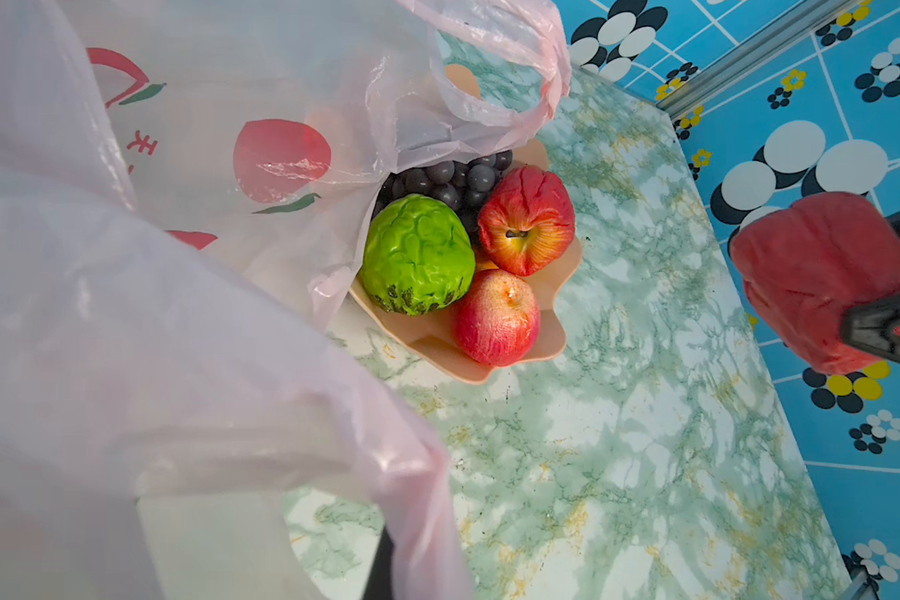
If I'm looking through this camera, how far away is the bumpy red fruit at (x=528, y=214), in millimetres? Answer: About 296 millimetres
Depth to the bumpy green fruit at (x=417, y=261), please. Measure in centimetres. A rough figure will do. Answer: About 26 centimetres
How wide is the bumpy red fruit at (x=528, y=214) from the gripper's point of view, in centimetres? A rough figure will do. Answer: About 7 centimetres
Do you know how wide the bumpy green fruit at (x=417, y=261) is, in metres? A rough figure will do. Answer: About 0.07 metres
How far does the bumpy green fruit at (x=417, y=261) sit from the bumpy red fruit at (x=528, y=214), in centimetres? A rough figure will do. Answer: About 9 centimetres
